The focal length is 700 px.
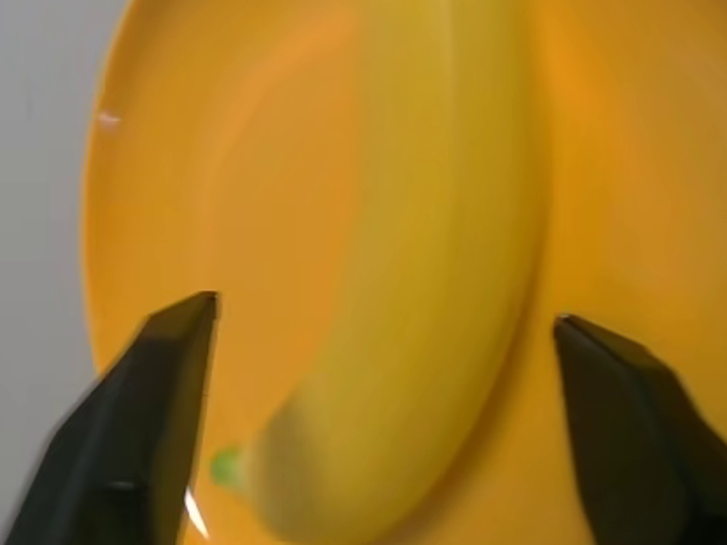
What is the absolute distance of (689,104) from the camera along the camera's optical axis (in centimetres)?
11.4

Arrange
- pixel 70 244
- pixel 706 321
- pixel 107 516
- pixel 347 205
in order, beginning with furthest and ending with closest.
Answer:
pixel 70 244
pixel 347 205
pixel 706 321
pixel 107 516

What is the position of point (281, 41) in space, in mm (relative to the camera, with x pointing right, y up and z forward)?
(-20, 55, 165)

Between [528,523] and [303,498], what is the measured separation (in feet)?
0.15

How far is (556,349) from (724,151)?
1.70 inches

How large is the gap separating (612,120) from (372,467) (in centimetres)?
7.6

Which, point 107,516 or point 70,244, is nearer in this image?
point 107,516

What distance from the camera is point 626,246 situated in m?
0.12

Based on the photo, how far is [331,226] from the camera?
0.529 ft

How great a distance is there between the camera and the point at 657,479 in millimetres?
91

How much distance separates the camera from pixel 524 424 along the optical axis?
0.452ft

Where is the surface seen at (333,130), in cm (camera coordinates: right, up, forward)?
(-0.7, 3.2, 15.8)

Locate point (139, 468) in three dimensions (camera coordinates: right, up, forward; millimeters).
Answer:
(-28, -24, 84)

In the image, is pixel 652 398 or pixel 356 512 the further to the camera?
pixel 356 512

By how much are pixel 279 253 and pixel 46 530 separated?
103mm

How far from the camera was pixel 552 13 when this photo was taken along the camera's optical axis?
125 millimetres

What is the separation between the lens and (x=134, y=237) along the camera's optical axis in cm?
19.7

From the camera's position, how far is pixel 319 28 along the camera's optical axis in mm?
157

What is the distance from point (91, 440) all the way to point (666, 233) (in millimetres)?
95

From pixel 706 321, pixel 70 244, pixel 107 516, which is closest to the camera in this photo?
pixel 107 516

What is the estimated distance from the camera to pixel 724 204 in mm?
112

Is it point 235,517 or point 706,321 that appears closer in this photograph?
point 706,321
